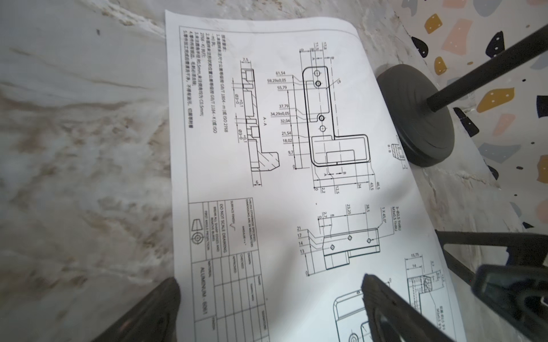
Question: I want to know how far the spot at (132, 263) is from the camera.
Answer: Somewhere near 9.3 cm.

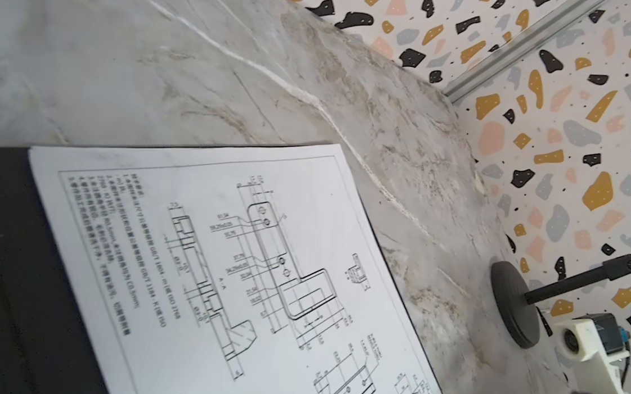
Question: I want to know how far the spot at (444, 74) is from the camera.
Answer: Somewhere near 67.8 cm.

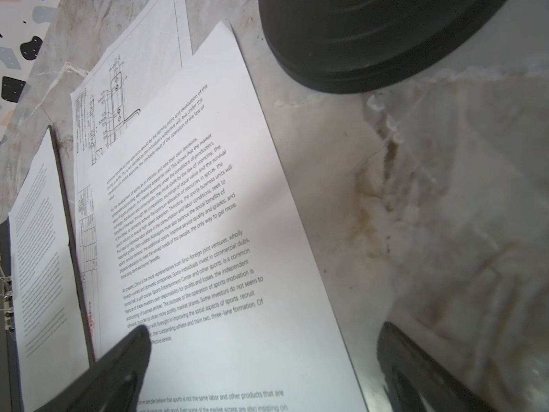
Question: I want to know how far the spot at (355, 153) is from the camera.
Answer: Somewhere near 10.9 cm.

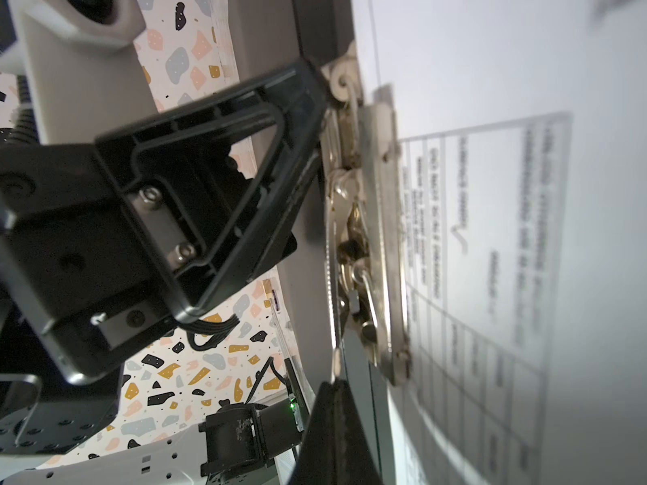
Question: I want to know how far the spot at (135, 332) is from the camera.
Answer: Somewhere near 10.0 cm.

